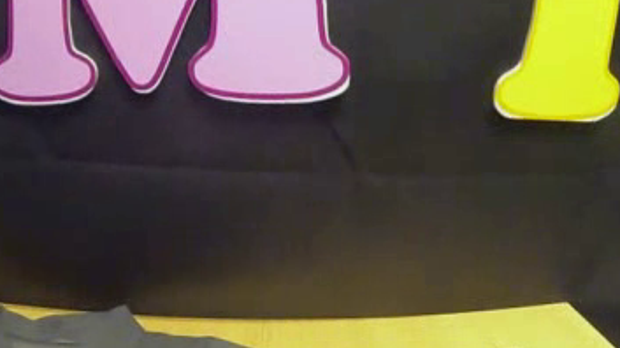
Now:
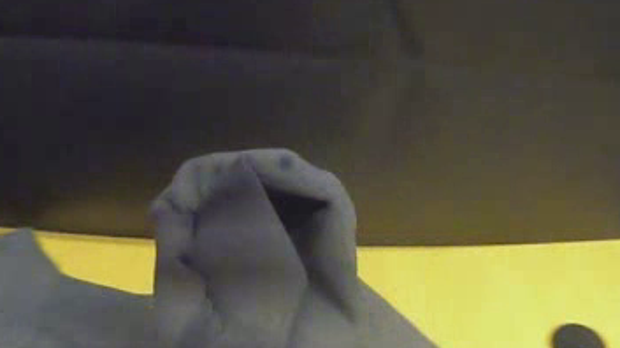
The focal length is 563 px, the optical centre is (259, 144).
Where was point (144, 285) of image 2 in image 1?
[204, 334]
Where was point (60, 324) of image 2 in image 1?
out of view
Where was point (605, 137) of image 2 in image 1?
[497, 210]
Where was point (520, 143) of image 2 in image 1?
[438, 219]
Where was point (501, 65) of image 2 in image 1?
[410, 169]
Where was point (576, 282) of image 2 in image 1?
[513, 321]
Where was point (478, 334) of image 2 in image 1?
out of view
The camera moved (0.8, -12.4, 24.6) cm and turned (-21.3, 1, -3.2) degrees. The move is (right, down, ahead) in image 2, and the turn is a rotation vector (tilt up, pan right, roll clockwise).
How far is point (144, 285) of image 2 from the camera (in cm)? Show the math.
In image 1: (204, 334)
Lens distortion: too large to triangulate
Estimated depth ≈ 44.7 cm
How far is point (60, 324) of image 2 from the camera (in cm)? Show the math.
In image 1: out of view, so can't triangulate
Estimated depth ≈ 38.5 cm
